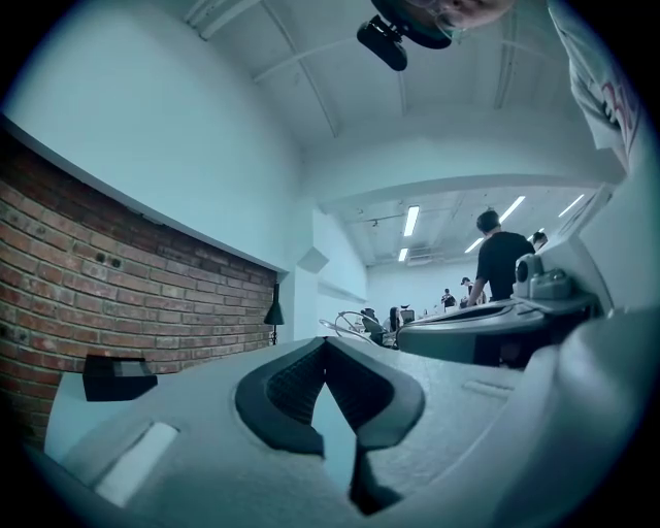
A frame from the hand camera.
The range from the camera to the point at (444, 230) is 3.83 m.
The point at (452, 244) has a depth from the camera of 4.51 m.
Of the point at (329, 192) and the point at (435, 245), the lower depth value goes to the point at (329, 192).
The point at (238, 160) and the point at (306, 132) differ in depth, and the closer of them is the point at (238, 160).
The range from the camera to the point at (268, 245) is 1.06 m.
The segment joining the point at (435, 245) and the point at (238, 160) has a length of 5.80 m.
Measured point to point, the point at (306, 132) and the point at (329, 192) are 0.96 m apart.
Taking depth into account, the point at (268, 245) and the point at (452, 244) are 5.82 m apart.
